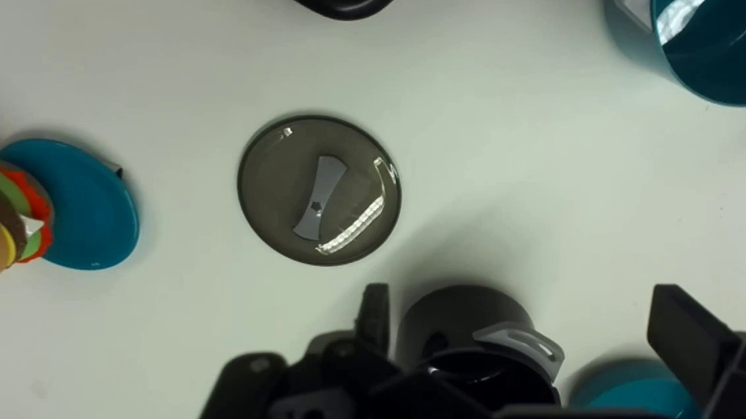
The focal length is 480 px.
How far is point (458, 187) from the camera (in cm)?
34.7
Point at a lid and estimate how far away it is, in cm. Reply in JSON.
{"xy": [317, 178], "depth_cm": 33.1}
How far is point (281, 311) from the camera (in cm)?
39.2
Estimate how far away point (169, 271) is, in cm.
36.9
